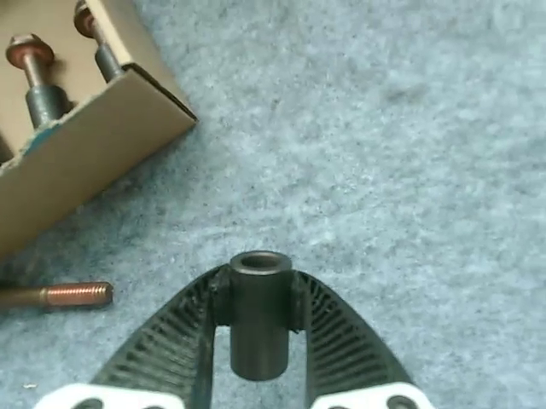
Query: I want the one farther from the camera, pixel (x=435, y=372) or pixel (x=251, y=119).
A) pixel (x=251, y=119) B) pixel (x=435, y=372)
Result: A
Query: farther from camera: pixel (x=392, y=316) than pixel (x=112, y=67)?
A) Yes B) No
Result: B
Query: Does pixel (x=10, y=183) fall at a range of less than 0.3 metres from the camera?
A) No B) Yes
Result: B
